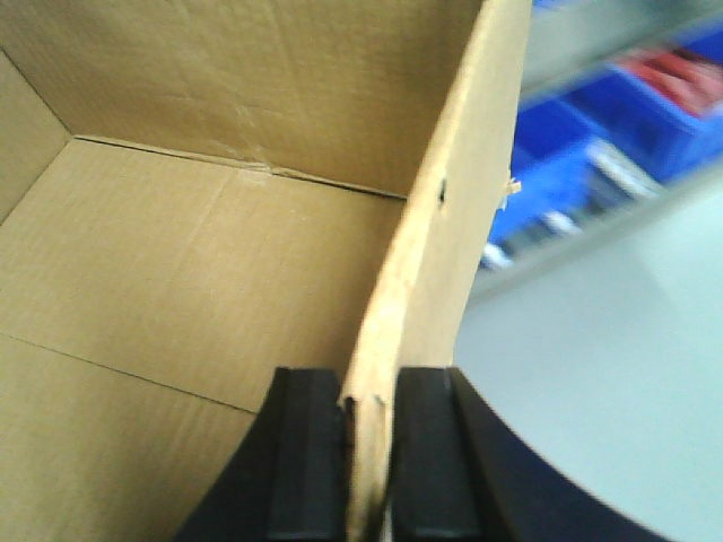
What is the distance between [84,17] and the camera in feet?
0.98

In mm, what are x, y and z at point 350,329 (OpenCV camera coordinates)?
(-5, 42, 302)

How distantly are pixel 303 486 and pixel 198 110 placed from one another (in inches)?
12.10

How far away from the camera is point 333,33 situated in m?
0.26

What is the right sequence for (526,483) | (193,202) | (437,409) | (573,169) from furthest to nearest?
(573,169) > (193,202) > (437,409) > (526,483)

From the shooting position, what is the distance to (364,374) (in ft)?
0.33

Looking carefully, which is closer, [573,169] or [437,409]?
[437,409]

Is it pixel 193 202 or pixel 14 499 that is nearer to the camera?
pixel 14 499

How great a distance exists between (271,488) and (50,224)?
366mm

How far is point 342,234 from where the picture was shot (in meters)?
0.34

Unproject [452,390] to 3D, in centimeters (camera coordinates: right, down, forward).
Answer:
(1.7, 2.5, 10.2)

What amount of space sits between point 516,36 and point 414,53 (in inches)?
2.14

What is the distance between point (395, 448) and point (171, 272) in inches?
11.20

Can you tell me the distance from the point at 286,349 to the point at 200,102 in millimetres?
158

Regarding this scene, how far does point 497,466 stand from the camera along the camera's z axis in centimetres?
7.8

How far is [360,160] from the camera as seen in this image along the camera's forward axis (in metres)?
0.34

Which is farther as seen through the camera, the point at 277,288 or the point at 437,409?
the point at 277,288

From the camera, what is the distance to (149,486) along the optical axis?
28.1 cm

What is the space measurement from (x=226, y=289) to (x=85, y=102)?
0.550 feet

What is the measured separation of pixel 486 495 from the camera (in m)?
0.07

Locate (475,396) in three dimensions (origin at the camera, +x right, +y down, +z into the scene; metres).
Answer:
(0.020, 0.026, 0.099)

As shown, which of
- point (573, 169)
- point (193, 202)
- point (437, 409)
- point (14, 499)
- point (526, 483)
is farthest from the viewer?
point (573, 169)

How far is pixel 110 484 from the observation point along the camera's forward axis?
283 millimetres
